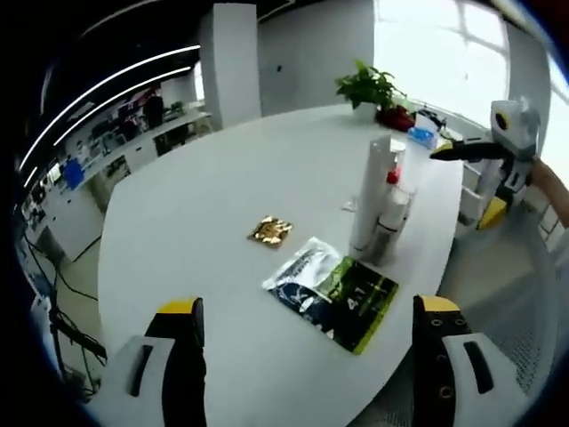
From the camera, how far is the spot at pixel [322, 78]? 215.4 centimeters
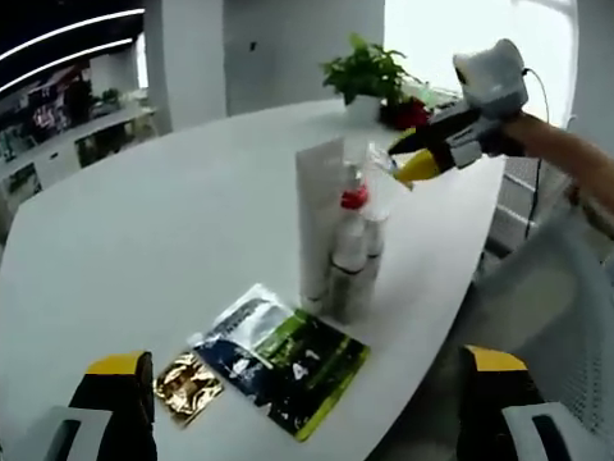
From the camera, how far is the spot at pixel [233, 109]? 331.4 centimeters
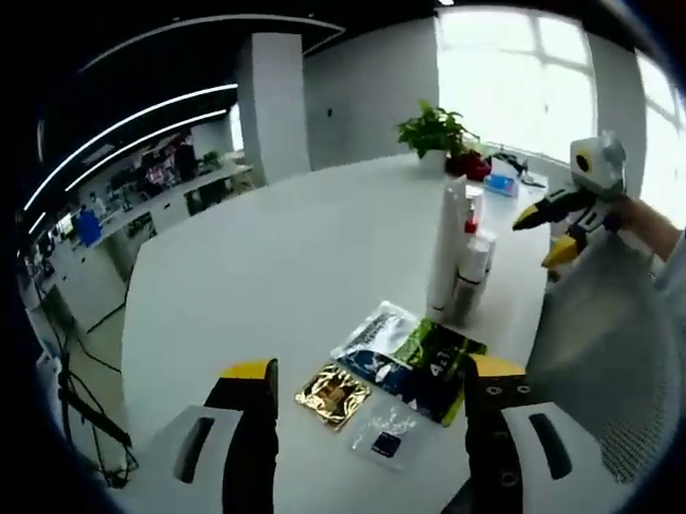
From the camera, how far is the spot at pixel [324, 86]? 252.0 centimeters
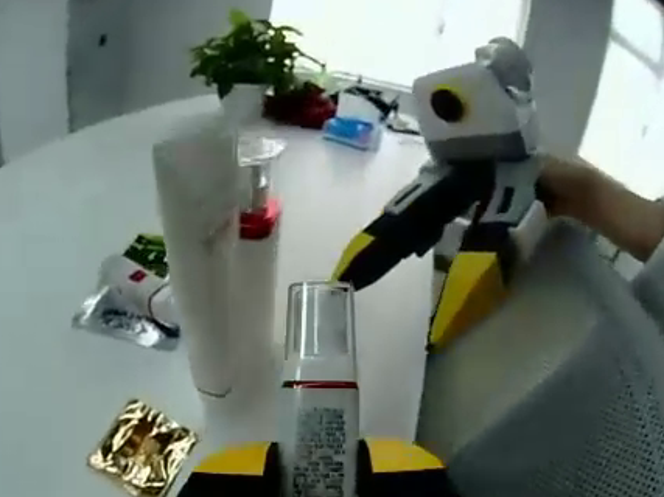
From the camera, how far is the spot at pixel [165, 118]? 97.5 centimeters
